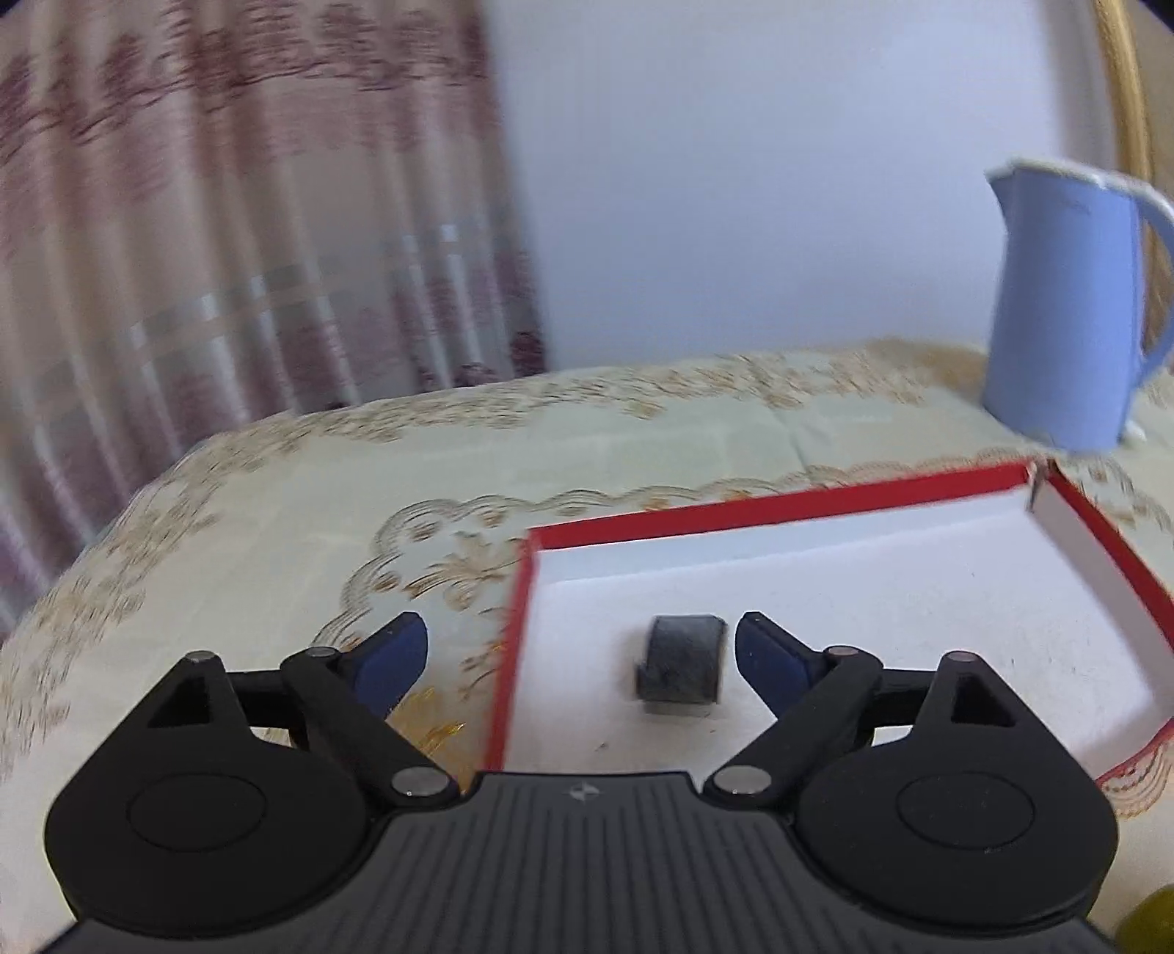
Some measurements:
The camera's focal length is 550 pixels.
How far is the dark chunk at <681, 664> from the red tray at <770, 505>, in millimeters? Looks like 106 mm.
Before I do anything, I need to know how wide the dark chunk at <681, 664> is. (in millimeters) Around 32 mm across.
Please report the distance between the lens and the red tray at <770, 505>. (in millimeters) Its depth is about 274 mm.
